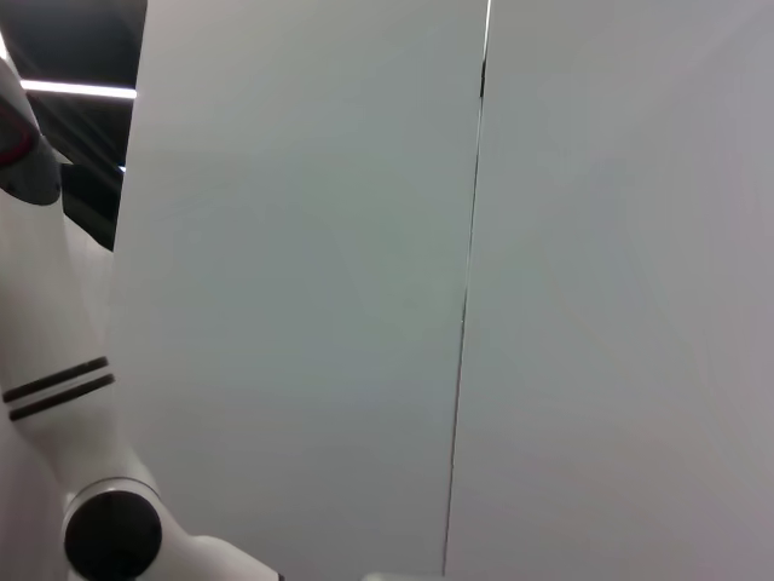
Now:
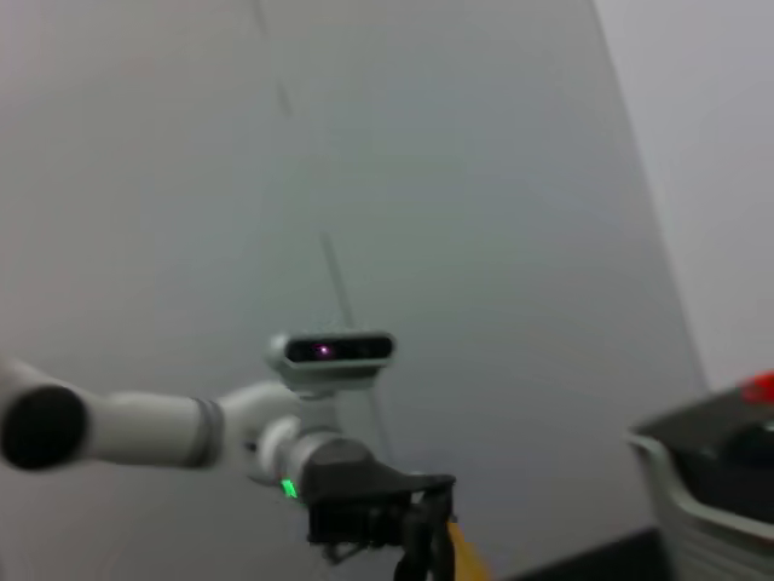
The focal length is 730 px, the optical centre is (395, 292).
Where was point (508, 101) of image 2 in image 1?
[688, 316]
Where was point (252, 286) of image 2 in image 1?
[367, 401]
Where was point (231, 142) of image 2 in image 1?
[403, 262]
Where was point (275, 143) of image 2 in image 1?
[442, 277]
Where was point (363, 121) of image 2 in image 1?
[533, 285]
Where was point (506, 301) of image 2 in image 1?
[608, 517]
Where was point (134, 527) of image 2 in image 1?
out of view
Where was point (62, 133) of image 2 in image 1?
[263, 204]
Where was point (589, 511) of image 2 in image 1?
out of view
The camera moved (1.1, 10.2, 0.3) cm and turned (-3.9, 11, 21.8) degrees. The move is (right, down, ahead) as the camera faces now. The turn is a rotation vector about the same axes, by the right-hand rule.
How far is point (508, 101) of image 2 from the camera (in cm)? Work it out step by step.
In image 1: (688, 316)
Lens distortion: small
Corrected for the turn = (688, 316) rotated by (3.9, -11, -21.8) degrees = (519, 188)
Parallax in y = 188 − 101 = 87 px
Pixels from centre = 188 − 292 = -104 px
Depth = (focal length × move down − pixels from centre × move ahead) ÷ parallax = (730 × 10.2 − (-104) × 0.3) ÷ 87 = (7446 − (-31.2)) ÷ 87 = 7477.2 ÷ 87 = 85.9 cm
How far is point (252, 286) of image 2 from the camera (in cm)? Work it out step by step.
In image 1: (367, 401)
Lens distortion: small
Corrected for the turn = (367, 401) rotated by (3.9, -11, -21.8) degrees = (262, 383)
Parallax in y = 383 − 286 = 97 px
Pixels from centre = 383 − 292 = 91 px
Depth = (focal length × move down − pixels from centre × move ahead) ÷ parallax = (730 × 10.2 − 91 × 0.3) ÷ 97 = (7446 − 27.3) ÷ 97 = 7418.7 ÷ 97 = 76.5 cm
